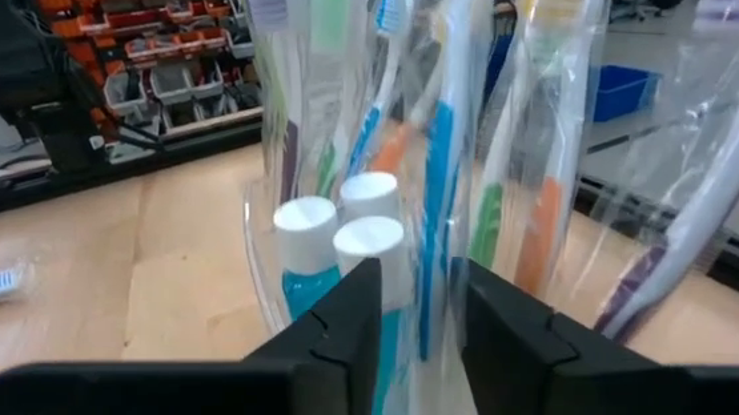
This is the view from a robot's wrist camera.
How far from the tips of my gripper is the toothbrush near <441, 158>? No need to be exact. I'd put it at 30 mm.
